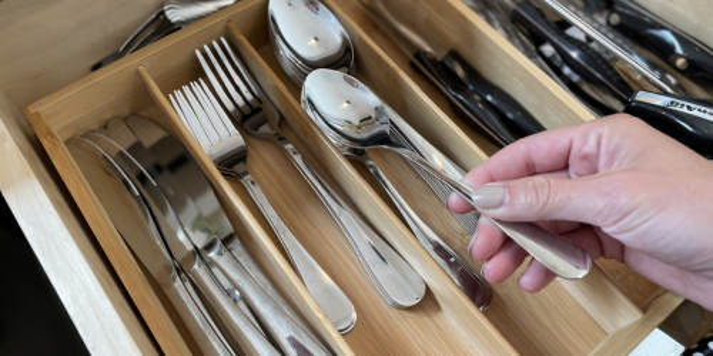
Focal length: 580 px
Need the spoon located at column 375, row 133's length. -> At its longest, the spoon located at column 375, row 133 measures roughly 7.2 inches.
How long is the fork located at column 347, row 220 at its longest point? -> In real life, the fork located at column 347, row 220 is about 6.6 inches long.
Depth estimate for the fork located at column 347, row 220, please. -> Looking through the camera, the fork located at column 347, row 220 is about 12.0 inches away.
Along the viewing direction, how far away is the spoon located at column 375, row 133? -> The scene depth at the spoon located at column 375, row 133 is 12.4 inches.
